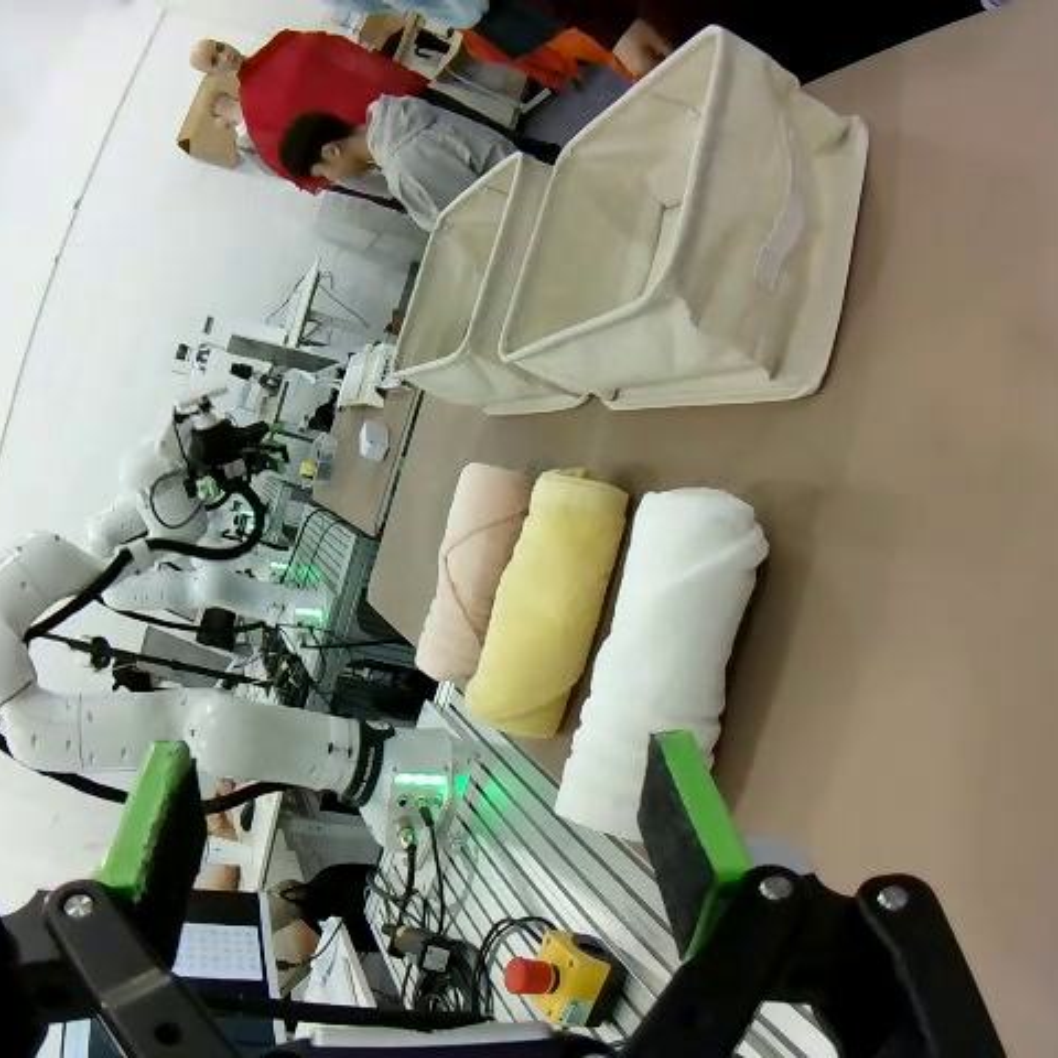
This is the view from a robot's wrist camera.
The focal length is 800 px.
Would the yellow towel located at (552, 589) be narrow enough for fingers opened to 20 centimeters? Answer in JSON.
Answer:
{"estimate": true}
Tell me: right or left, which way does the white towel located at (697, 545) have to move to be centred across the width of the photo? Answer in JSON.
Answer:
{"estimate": "left"}
